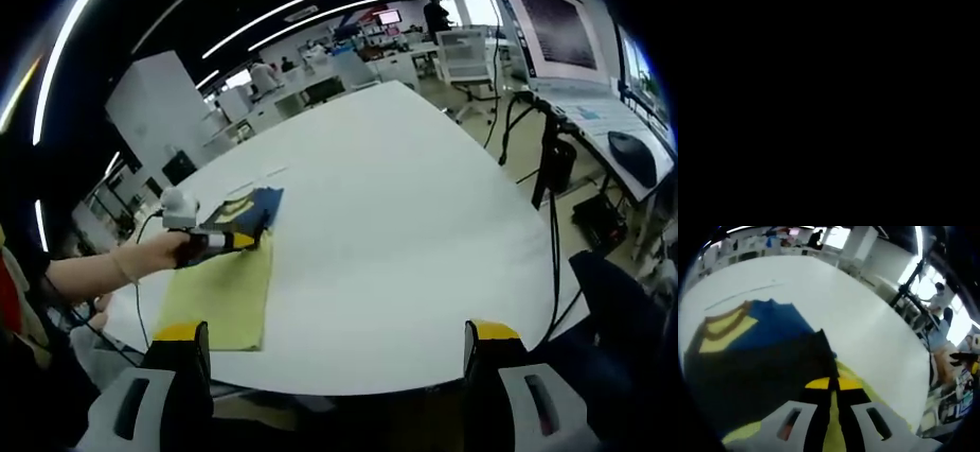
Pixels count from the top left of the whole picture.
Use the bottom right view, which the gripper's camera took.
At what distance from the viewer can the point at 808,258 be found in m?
0.613

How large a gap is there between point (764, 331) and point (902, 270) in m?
4.802

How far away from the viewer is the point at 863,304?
328mm

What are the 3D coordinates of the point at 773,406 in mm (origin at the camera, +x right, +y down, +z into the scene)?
(-73, 86, 83)

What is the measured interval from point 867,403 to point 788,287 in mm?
308

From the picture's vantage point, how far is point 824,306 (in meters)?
0.240

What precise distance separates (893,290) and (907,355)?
1828 millimetres

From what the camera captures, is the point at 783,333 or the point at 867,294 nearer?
the point at 783,333

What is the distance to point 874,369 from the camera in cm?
17.3

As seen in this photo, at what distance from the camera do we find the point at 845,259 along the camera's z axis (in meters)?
2.495

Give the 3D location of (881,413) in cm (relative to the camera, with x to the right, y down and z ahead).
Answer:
(3.2, 5.1, 4.5)

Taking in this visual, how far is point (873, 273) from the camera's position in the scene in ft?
12.017

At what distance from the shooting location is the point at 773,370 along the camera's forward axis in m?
0.108

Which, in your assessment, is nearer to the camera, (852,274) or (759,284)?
(759,284)

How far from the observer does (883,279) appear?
5.649 ft

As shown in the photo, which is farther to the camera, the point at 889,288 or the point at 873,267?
the point at 873,267

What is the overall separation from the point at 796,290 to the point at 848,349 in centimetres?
21.2
